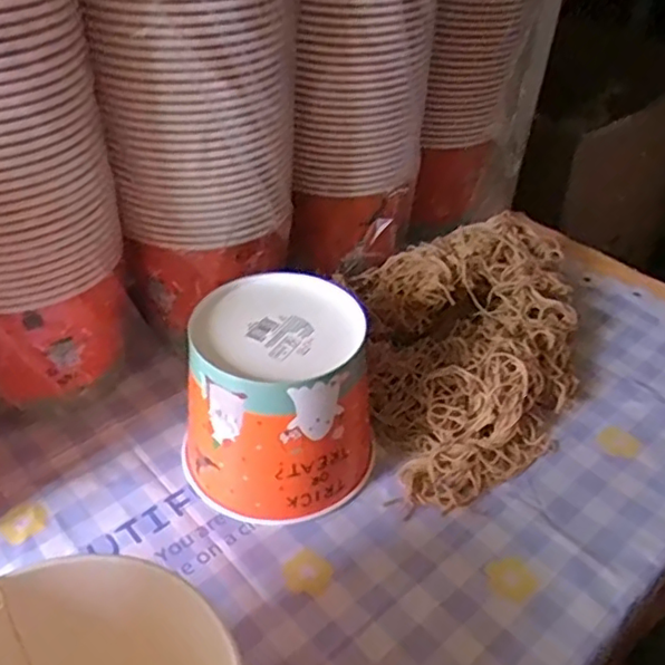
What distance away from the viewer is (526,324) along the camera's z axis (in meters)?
0.658

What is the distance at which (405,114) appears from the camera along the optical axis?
2.030 ft

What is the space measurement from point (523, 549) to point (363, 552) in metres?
0.125

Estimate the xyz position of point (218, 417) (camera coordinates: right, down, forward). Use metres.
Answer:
(-0.083, 0.062, 0.488)

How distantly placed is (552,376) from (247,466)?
29.7 centimetres

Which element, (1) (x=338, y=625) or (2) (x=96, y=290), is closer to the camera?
(1) (x=338, y=625)

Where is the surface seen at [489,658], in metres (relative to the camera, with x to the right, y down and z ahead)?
(0.105, 0.219, 0.454)

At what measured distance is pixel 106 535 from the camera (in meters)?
0.518

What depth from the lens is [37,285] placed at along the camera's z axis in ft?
1.647

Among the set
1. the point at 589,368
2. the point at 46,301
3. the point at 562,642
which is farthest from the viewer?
the point at 589,368

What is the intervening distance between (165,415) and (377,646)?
0.910 ft

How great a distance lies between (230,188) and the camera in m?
0.551

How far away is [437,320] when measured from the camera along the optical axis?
655mm

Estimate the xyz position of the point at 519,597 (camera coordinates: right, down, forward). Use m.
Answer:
(0.135, 0.191, 0.487)

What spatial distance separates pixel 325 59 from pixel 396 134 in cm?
9.7

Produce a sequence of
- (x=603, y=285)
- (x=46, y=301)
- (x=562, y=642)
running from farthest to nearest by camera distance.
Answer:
(x=603, y=285)
(x=46, y=301)
(x=562, y=642)

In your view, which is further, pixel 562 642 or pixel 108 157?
pixel 108 157

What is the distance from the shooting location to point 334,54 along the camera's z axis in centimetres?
57.6

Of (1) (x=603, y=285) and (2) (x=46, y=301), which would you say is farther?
(1) (x=603, y=285)

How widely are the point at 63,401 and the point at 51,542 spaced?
5.04 inches

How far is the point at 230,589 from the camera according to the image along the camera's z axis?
485mm

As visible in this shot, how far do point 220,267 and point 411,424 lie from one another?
0.218 metres

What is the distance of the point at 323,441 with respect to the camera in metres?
0.498
